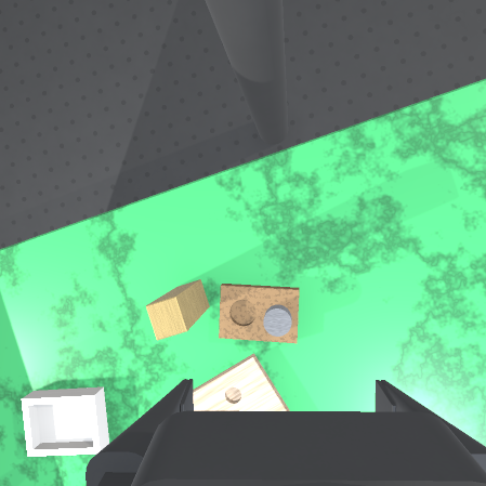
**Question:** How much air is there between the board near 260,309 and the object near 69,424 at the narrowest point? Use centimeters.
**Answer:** 14

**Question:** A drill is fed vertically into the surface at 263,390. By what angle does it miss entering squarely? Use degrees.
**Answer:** 0

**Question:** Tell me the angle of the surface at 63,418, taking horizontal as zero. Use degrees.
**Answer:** 0

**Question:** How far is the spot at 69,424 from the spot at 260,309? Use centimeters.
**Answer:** 25

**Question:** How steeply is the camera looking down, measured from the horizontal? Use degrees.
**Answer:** 81

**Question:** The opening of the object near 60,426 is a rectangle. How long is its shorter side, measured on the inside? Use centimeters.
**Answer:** 5

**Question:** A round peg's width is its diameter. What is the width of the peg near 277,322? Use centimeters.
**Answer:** 3

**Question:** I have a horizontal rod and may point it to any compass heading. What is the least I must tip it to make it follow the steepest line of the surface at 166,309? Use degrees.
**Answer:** 0

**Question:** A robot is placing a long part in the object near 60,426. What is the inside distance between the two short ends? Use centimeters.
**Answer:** 7

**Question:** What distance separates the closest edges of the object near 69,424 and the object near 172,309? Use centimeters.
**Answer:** 12

